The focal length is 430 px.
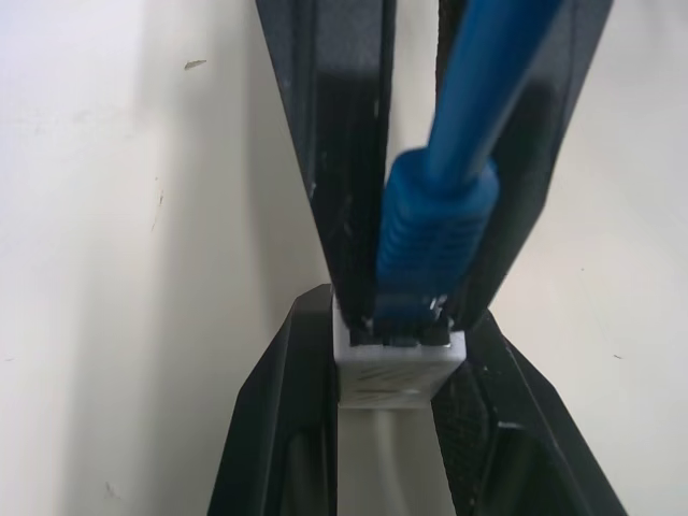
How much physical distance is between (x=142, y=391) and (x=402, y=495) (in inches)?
2.36

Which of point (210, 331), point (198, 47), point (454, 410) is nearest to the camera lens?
point (454, 410)

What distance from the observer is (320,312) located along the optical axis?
0.248 ft

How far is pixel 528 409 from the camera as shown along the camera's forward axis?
60mm

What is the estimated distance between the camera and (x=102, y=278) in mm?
104

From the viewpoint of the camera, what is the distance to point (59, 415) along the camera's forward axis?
0.298 feet

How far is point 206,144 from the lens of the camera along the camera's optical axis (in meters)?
0.123

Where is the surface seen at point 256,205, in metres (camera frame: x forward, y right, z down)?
(0.114, -0.024, -0.015)

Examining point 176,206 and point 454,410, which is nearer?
point 454,410

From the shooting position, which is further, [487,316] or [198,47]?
[198,47]

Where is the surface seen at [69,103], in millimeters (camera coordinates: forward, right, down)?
(129, -85, -48)

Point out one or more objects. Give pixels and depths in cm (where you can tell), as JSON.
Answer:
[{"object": "blue cable", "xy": [433, 243]}, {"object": "white coupler", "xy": [398, 369], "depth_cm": 6.9}]

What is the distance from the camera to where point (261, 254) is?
4.25 inches

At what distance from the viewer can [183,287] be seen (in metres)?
0.104

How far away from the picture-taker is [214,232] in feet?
0.363

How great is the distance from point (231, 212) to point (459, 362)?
2.89 inches

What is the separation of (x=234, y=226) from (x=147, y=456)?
0.057 m

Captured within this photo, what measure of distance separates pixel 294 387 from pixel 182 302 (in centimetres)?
5.2
